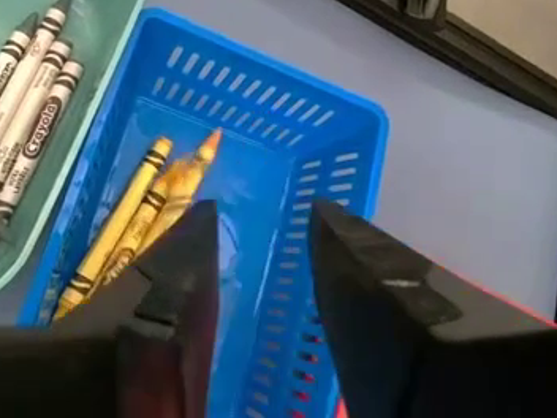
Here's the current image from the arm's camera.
Operator: Find the depth of the yellow crayon seen at x=182, y=187. (Unit: cm) Format: JSON
Robot: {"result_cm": 22.9}
Operator: Find the depth of the blue tray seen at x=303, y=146. (Unit: cm) Format: JSON
Robot: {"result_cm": 24.7}
Operator: Relative to the gripper, is the blue tray on the left? Format: JSON
Robot: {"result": false}
Operator: L/R offset to the yellow crayon seen at x=182, y=187 from the tips, in cm? Format: JSON Positive means right.
Robot: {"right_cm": -2.5}
